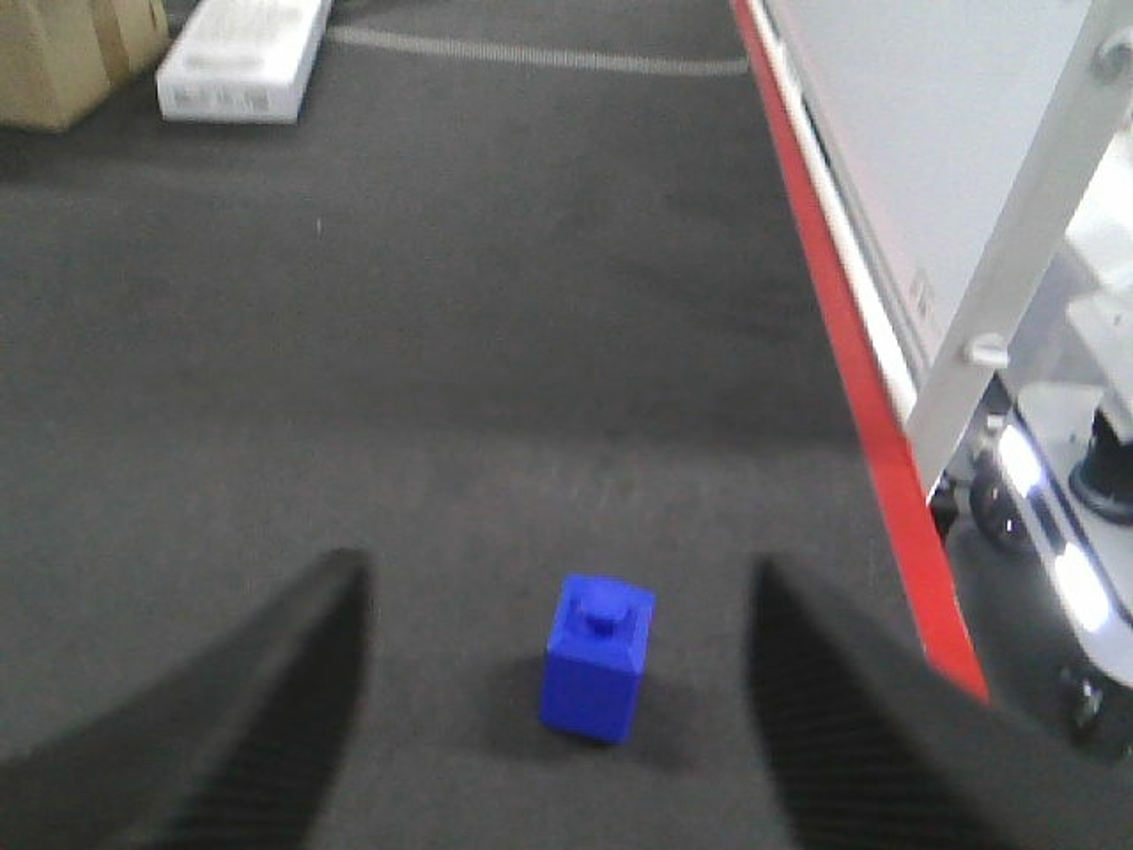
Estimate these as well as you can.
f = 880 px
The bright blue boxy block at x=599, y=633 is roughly 4.5 centimeters across.
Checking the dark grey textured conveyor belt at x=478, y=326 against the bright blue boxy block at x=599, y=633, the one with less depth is the bright blue boxy block.
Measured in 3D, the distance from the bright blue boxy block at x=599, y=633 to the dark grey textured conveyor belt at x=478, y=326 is 35.1 centimeters.
